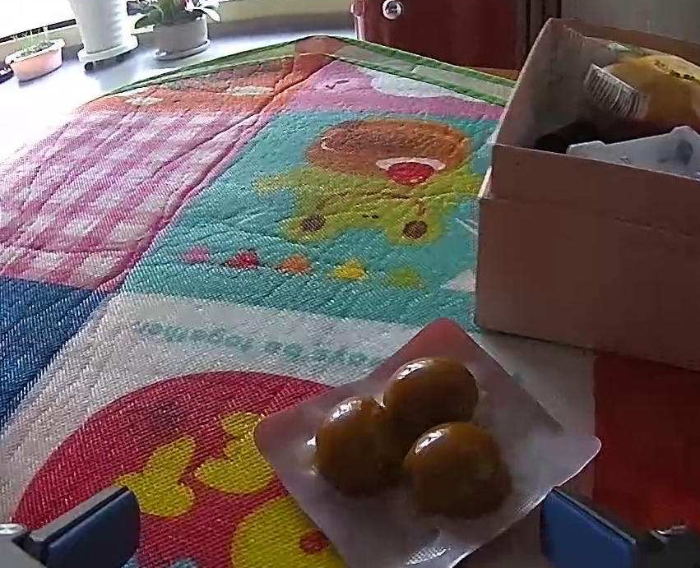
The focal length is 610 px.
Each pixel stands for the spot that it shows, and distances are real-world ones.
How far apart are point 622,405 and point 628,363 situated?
19mm

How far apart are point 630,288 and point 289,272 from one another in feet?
0.42

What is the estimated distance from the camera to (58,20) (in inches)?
118.15

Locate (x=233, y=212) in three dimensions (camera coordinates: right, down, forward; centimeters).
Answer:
(-5.4, -3.4, 28.2)

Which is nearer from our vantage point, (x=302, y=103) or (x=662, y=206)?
(x=662, y=206)

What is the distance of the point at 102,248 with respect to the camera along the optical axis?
10.51 inches

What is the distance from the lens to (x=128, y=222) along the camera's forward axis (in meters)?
0.28

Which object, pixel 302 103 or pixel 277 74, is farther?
pixel 277 74

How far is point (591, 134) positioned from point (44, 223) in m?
0.27

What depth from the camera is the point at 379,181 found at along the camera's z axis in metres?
0.29

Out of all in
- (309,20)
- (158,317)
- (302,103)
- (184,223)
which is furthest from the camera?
(309,20)

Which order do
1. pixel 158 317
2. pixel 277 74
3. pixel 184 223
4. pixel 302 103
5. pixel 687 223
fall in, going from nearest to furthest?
1. pixel 687 223
2. pixel 158 317
3. pixel 184 223
4. pixel 302 103
5. pixel 277 74

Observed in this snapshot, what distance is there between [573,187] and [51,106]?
8.682 ft

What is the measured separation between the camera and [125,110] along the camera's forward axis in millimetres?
419

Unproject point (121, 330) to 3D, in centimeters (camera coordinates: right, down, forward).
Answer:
(-8.5, 1.6, 21.8)

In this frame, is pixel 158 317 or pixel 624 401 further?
pixel 158 317

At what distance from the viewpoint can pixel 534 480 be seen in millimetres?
150

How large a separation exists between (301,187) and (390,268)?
3.17 inches

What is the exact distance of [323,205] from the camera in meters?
0.28

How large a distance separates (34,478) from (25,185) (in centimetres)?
22.6

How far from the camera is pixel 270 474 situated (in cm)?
16.2

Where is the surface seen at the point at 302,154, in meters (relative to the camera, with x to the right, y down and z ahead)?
(-0.025, -0.070, 0.325)

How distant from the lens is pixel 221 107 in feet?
1.33
